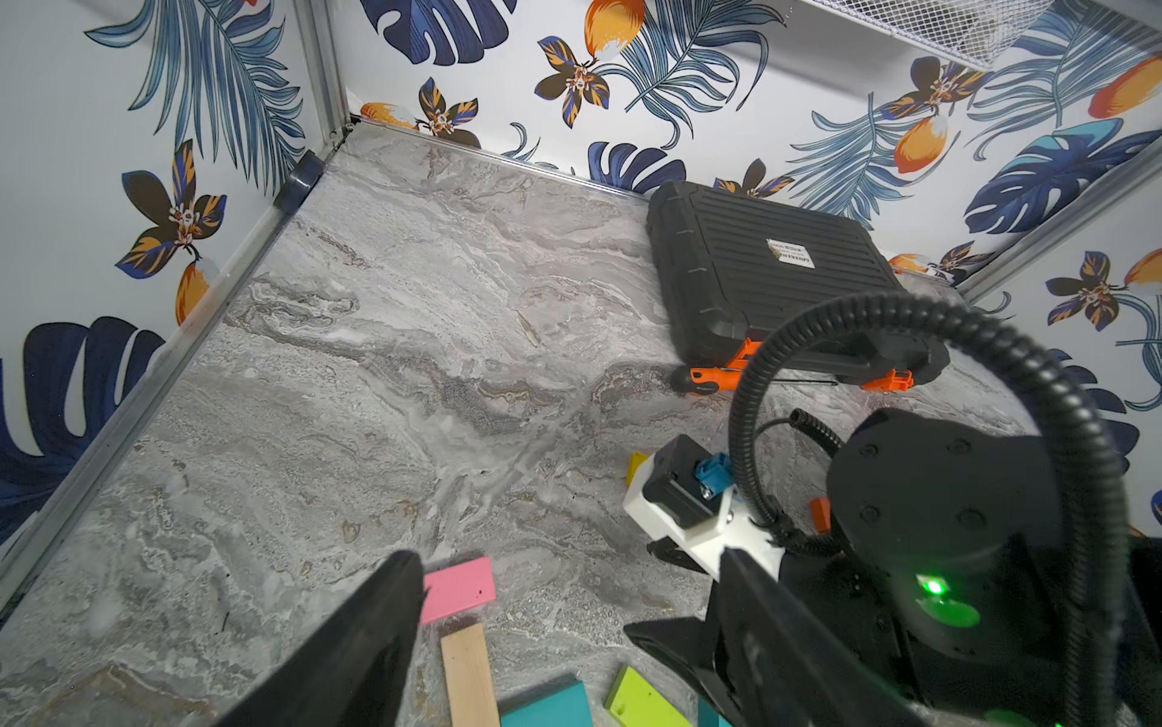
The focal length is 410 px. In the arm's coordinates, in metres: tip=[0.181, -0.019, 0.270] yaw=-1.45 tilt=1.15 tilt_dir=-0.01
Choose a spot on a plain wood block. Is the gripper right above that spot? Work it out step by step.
Plain wood block: pixel (466, 649)
Where the gripper would land: (476, 647)
Error right in the image ≈ -0.006 m
Error up in the image ≈ -0.001 m
Image right, in the arm's axes = (cos(yaw), sin(yaw)) = (cos(-1.45), sin(-1.45)) = (0.121, -0.993)
Image up, in the arm's axes = (-sin(yaw), cos(yaw)) = (0.993, 0.121)
Move = error right × image right + error up × image up = -0.006 × (0.121, -0.993) + (-0.001) × (0.993, 0.121) = (-0.002, 0.006) m
Goal = tip + move = (0.181, -0.019) + (-0.002, 0.006) = (0.179, -0.013) m
Distance to move = √((-0.002)² + 0.006²) = 0.006 m
Lined up (within 0.02 m)? 0.006 < 0.02, so yes
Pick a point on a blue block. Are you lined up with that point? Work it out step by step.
Blue block: pixel (558, 703)
Where the gripper would land: (476, 647)
Error right in the image ≈ 0.062 m
Error up in the image ≈ -0.030 m
Image right, in the arm's axes = (cos(yaw), sin(yaw)) = (cos(-1.45), sin(-1.45)) = (0.121, -0.993)
Image up, in the arm's axes = (-sin(yaw), cos(yaw)) = (0.993, 0.121)
Move = error right × image right + error up × image up = 0.062 × (0.121, -0.993) + (-0.030) × (0.993, 0.121) = (-0.022, -0.065) m
Goal = tip + move = (0.181, -0.019) + (-0.022, -0.065) = (0.159, -0.084) m
Distance to move = √((-0.022)² + (-0.065)²) = 0.069 m
Lined up (within 0.02 m)? 0.069 ≥ 0.02, so no
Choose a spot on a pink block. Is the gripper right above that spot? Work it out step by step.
Pink block: pixel (462, 586)
Where the gripper would land: (476, 647)
Error right in the image ≈ -0.015 m
Error up in the image ≈ 0.034 m
Image right, in the arm's axes = (cos(yaw), sin(yaw)) = (cos(-1.45), sin(-1.45)) = (0.121, -0.993)
Image up, in the arm's axes = (-sin(yaw), cos(yaw)) = (0.993, 0.121)
Move = error right × image right + error up × image up = -0.015 × (0.121, -0.993) + 0.034 × (0.993, 0.121) = (0.032, 0.019) m
Goal = tip + move = (0.181, -0.019) + (0.032, 0.019) = (0.213, 0.000) m
Distance to move = √(0.032² + 0.019²) = 0.037 m
Lined up (within 0.02 m)? 0.037 ≥ 0.02, so no
